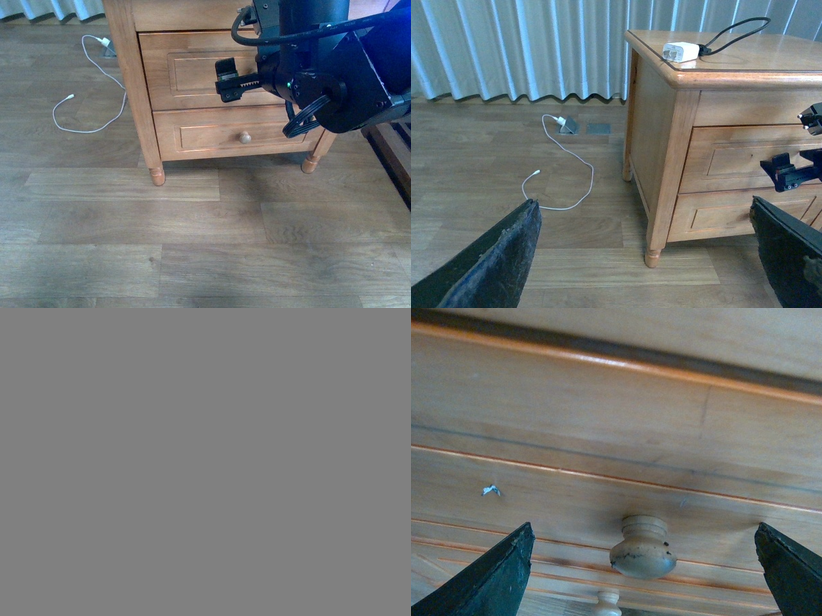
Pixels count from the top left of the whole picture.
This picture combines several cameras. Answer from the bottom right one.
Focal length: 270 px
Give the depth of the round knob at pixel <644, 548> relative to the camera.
91 mm
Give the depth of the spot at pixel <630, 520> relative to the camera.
101 mm
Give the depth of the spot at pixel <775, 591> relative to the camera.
88 mm
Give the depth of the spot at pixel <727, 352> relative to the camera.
49 mm
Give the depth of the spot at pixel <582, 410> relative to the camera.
61 mm
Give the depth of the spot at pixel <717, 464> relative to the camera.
71 mm
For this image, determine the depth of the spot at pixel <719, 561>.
132 mm
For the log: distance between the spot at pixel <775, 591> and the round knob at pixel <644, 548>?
46 mm
